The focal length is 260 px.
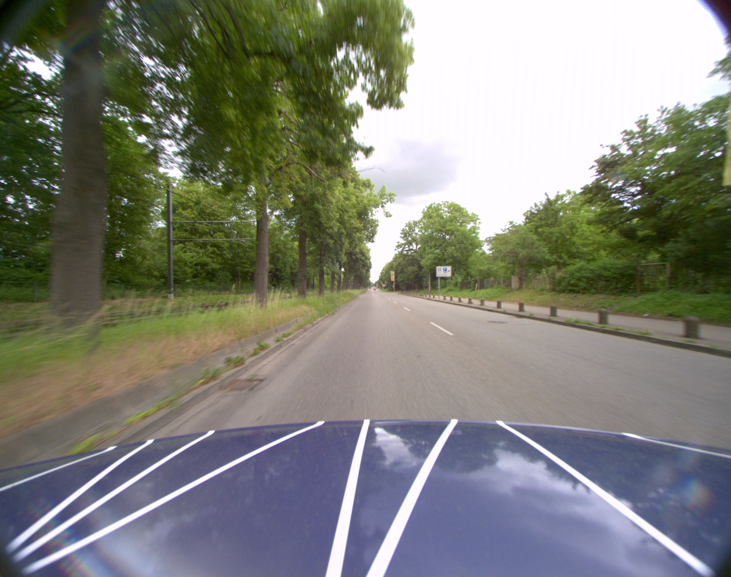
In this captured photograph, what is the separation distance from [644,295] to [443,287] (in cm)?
3501

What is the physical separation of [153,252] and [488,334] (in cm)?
3090

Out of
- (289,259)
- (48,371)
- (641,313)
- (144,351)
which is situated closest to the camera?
(48,371)

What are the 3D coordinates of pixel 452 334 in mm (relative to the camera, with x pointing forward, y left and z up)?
(8734, -2947, -1546)

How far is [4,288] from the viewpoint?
1354 centimetres

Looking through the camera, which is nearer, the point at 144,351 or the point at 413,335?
the point at 144,351

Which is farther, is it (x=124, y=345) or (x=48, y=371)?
(x=124, y=345)

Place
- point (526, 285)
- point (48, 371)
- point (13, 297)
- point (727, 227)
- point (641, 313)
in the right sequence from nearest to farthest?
1. point (48, 371)
2. point (727, 227)
3. point (641, 313)
4. point (13, 297)
5. point (526, 285)

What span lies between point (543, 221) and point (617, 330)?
66.2 ft

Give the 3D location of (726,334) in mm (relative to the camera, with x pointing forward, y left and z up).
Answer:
(7600, -10699, -1344)

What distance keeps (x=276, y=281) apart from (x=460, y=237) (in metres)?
35.8

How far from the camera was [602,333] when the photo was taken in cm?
837

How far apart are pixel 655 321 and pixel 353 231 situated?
16.2m

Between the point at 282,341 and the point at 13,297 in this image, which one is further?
the point at 13,297

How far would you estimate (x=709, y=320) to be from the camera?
882cm

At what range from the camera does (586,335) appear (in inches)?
335

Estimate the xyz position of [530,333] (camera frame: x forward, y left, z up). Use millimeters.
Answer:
(8862, -5673, -1545)

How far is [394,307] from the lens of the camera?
786 inches

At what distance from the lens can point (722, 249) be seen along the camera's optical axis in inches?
380

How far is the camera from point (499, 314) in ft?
50.1

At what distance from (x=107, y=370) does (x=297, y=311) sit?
763cm

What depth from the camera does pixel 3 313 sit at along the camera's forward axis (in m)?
12.3

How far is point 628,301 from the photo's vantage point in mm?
12968
